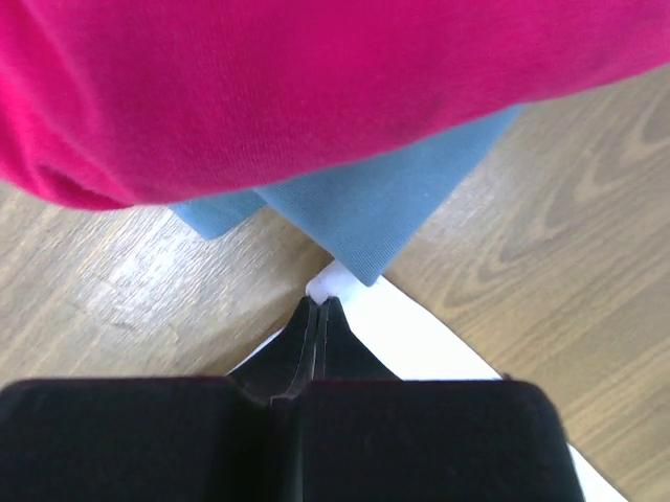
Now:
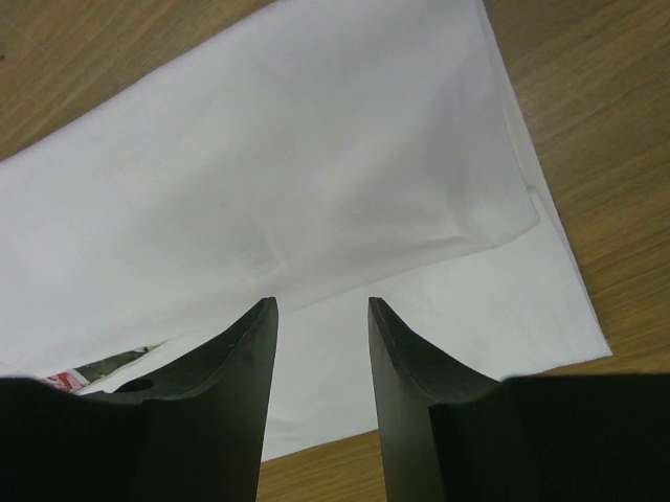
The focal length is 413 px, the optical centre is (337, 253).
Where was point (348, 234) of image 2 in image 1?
out of view
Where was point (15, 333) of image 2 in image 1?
out of view
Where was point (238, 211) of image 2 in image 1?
out of view
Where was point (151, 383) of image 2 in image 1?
on the gripper
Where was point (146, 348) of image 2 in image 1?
out of view
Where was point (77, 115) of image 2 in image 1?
out of view
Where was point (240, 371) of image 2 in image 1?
on the gripper
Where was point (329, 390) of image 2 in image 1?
out of view
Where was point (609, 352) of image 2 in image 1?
out of view
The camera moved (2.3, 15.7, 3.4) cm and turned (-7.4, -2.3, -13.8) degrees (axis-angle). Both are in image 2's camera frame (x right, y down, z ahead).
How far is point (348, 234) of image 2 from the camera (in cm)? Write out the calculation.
Match in image 1: out of view, so can't triangulate
Depth ≈ 21.3 cm
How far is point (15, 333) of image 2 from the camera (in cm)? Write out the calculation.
Match in image 1: out of view, so can't triangulate
Depth ≈ 25.9 cm
